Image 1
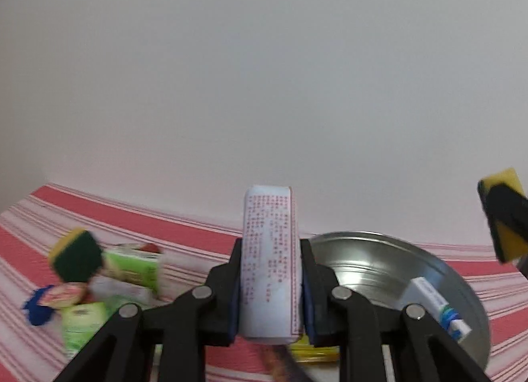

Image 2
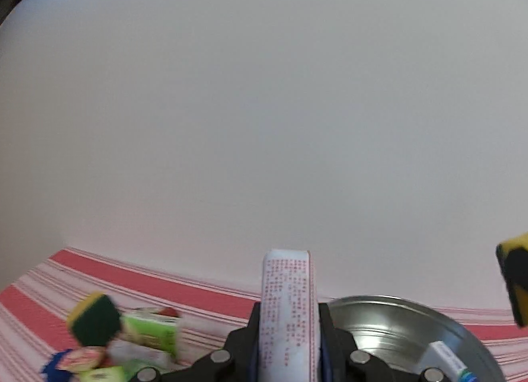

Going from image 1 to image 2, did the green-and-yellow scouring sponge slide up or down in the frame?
down
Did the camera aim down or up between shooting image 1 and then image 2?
up
